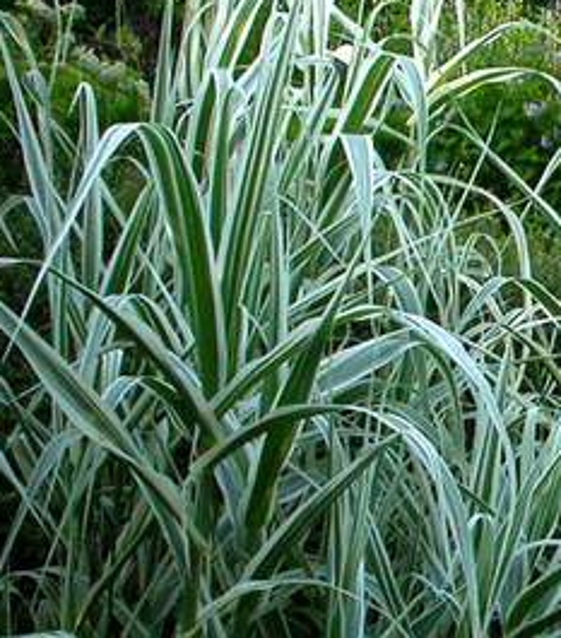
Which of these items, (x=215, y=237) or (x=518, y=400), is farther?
(x=518, y=400)

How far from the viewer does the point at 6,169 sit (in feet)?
13.5

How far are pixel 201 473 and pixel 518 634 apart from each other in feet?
1.82

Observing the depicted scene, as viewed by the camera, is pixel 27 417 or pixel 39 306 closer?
pixel 27 417

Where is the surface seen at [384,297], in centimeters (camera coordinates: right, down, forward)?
(17, -4, 338)

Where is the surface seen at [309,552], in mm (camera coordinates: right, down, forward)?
(44, 359, 3120)

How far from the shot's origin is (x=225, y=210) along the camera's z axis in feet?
8.48

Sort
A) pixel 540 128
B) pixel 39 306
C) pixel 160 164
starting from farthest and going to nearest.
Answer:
1. pixel 540 128
2. pixel 39 306
3. pixel 160 164

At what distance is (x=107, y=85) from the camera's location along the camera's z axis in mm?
4402

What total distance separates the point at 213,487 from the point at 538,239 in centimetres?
336

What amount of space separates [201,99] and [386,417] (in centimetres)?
56

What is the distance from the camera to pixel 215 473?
2.49m

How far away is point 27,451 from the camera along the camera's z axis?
2839 mm

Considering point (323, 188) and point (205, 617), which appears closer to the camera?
point (205, 617)

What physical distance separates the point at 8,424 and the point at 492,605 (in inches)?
37.0

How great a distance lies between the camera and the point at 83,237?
279 cm

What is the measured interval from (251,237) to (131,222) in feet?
0.79

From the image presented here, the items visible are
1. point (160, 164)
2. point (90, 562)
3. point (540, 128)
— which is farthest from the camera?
point (540, 128)

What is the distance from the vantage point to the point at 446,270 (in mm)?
3262

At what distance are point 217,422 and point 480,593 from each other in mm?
456

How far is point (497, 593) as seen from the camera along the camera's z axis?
102 inches

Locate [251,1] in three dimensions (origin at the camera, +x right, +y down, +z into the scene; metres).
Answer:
(-0.04, -0.46, 2.98)

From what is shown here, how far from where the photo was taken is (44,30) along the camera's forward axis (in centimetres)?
641
